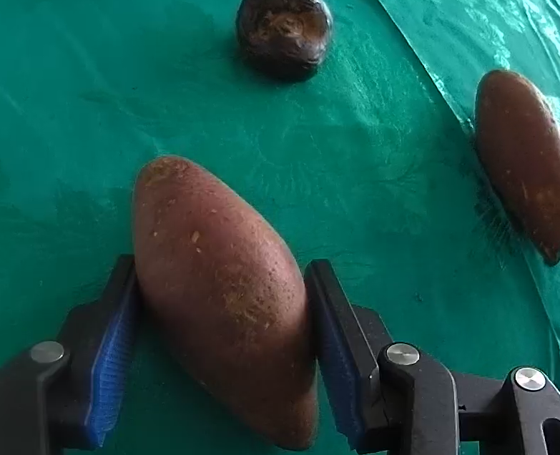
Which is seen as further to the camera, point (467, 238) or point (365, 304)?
point (467, 238)

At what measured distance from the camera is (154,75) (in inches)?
6.18

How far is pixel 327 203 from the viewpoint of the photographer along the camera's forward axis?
0.16m

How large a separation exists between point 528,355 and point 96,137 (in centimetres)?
18.7

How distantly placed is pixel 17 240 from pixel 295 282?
85 mm

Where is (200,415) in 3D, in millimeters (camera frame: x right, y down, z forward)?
(-21, 54, 117)

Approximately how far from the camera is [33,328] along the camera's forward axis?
0.11m

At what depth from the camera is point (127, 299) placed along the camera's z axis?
9.8cm

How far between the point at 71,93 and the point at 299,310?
0.11 meters

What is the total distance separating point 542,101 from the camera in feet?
0.54

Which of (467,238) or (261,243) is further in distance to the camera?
(467,238)

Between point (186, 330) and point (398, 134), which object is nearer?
point (186, 330)

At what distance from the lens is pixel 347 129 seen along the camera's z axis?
173 mm

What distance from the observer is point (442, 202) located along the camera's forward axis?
0.566 feet

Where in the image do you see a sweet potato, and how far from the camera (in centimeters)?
(224, 297), 9.6 centimeters

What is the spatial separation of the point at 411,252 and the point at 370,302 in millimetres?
27

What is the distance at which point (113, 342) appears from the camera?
0.278 ft

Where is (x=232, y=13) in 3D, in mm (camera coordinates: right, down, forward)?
(-20, -97, 183)
